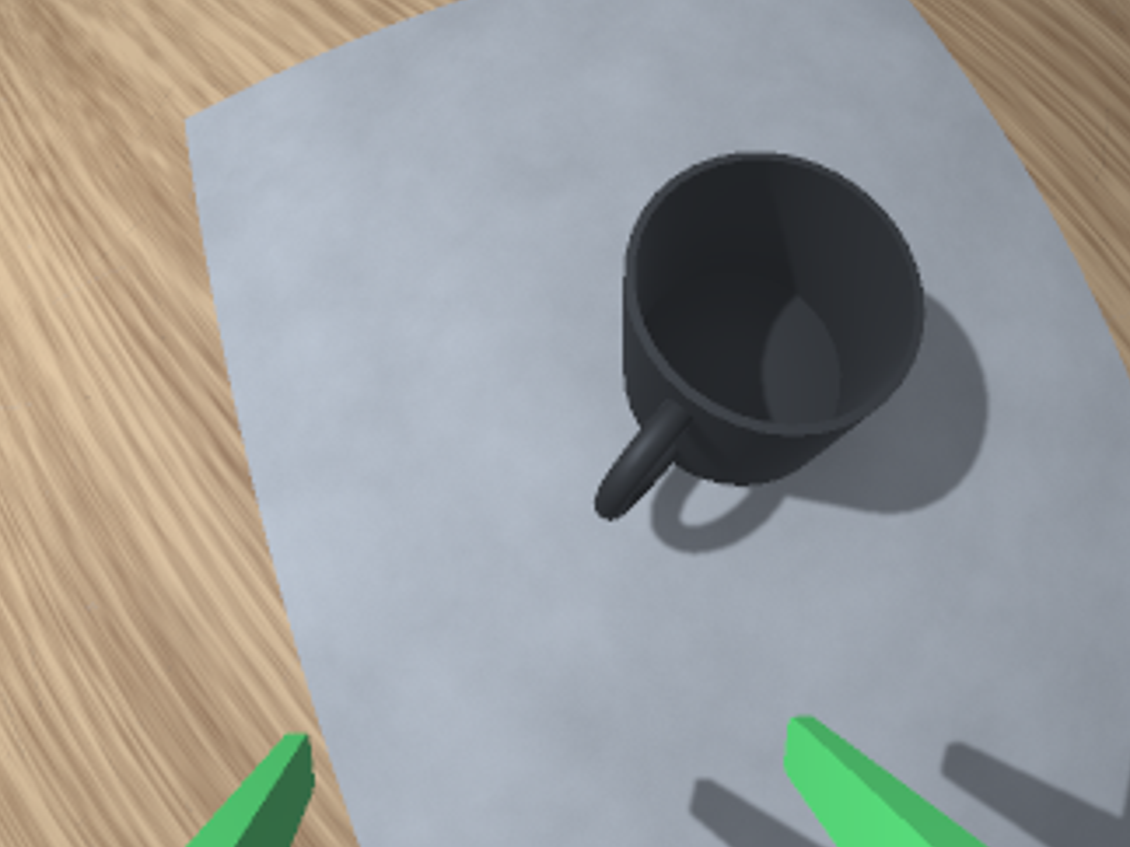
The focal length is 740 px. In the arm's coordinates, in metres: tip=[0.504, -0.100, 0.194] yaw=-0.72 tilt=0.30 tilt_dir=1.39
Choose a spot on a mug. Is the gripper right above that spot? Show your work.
Mug: pixel (757, 323)
Spot straight below the gripper: (586, 680)
Offset right in the image ≈ 0.074 m
Offset up in the image ≈ 0.134 m
Image right, in the arm's axes = (cos(yaw), sin(yaw)) = (cos(-0.72), sin(-0.72)) = (0.752, -0.659)
Image up, in the arm's axes = (-sin(yaw), cos(yaw)) = (0.659, 0.752)
Move = offset right * image right + offset up * image up = 0.074 * (0.752, -0.659) + 0.134 * (0.659, 0.752) = (0.144, 0.052) m
Target = tip + move = (0.504, -0.100) + (0.144, 0.052) = (0.648, -0.048) m
Length of the move = sqrt(0.144^2 + 0.052^2) = 0.153 m
Lined up (within 0.02 m)? 0.153 >= 0.02, so no
